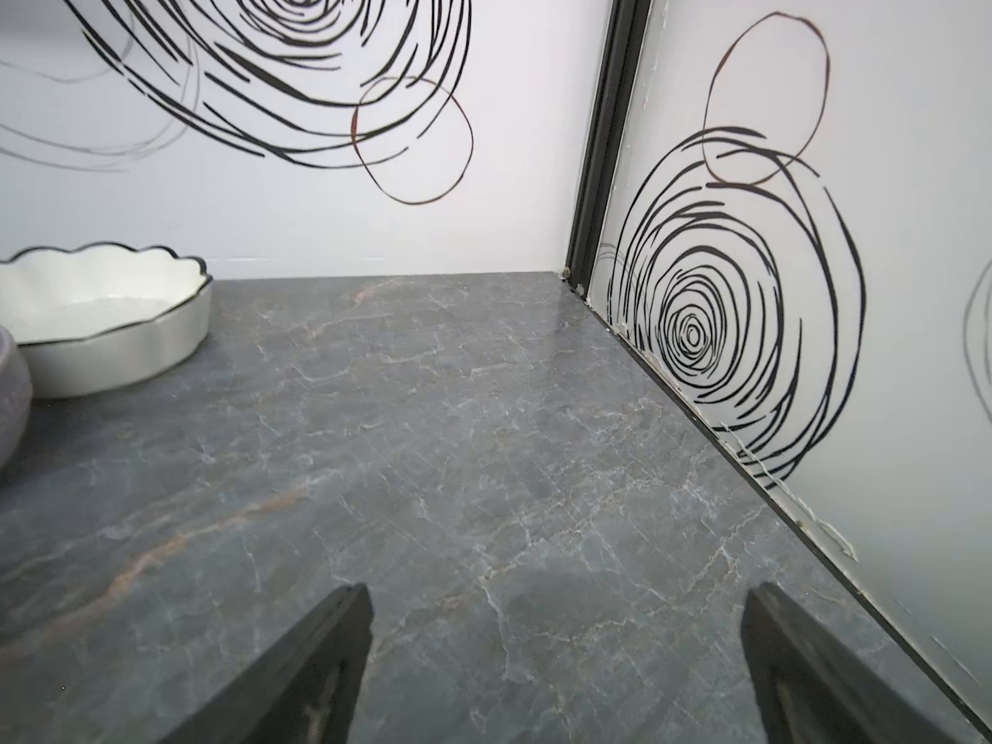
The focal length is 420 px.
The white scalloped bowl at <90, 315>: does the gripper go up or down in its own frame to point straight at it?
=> down
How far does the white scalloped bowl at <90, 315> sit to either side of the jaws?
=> left by 34.5 cm
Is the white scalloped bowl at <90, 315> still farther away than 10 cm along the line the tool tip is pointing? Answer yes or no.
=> yes
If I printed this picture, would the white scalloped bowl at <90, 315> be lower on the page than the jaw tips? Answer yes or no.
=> no
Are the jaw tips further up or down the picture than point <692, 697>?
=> up
